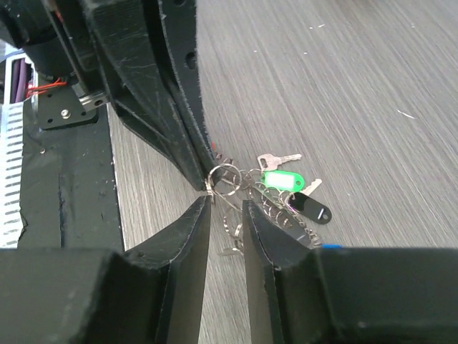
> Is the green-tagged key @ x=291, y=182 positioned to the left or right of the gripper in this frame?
From what I can see, right.
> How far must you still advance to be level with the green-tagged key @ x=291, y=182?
Around 113 millimetres to go.
